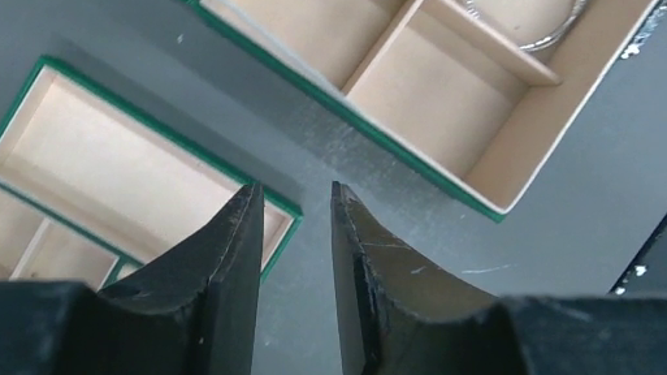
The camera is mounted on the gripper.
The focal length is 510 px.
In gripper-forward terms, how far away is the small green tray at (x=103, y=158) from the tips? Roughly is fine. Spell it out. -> eight centimetres
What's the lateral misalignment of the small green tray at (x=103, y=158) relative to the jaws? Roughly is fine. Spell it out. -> ten centimetres left
